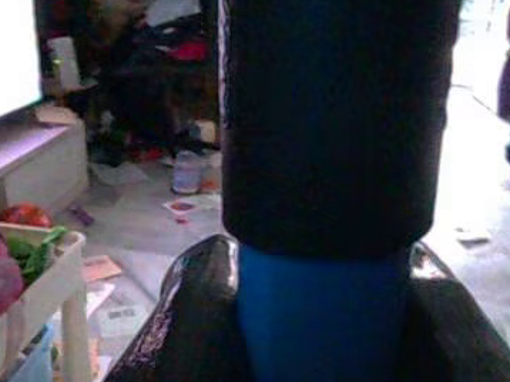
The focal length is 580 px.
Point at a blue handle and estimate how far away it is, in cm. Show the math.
Position in the image: (324, 347)
Edge pixels: (250, 357), (392, 365)
Size in pixels = sqrt((392 - 250)^2 + (365 - 357)^2) = 142 px
Actual size ≈ 1.6 cm
Depth = focal length * actual size / size in pixels = 580 * 1.6 / 142 = 6.5 cm
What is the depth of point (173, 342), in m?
0.063
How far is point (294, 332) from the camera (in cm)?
6.3
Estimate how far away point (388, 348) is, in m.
0.066
